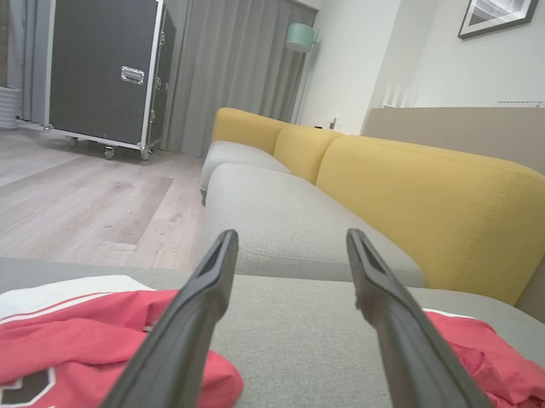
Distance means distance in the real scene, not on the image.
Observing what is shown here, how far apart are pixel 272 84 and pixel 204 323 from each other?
375.9 centimetres

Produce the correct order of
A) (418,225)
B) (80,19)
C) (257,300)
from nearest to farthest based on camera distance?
(257,300), (418,225), (80,19)

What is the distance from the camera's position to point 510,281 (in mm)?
722

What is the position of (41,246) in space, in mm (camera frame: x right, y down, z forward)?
(-816, 150, 1002)

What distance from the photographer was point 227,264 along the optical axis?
0.293ft

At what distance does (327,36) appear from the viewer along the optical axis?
9.424ft

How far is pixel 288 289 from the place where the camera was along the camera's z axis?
408mm

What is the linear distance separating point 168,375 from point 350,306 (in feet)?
1.221

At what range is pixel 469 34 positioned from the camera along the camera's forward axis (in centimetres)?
146.0

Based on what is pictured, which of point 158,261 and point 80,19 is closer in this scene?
point 158,261

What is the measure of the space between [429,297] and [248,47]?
11.581ft

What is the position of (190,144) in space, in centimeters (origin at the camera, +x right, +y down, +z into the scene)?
(-99.5, -72.9, 348.8)

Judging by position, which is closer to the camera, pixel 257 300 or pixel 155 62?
pixel 257 300

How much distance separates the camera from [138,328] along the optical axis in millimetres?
246

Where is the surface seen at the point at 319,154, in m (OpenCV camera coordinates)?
(0.293, -0.305, 1.732)

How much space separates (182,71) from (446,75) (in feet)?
8.989

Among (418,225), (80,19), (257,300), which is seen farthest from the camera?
(80,19)

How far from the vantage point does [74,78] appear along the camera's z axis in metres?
2.136

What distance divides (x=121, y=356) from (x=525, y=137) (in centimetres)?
122.3

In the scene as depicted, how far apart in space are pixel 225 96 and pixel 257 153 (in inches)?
57.70

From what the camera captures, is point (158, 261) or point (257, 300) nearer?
point (257, 300)

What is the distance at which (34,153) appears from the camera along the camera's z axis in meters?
2.008

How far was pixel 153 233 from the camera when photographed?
4.232 ft
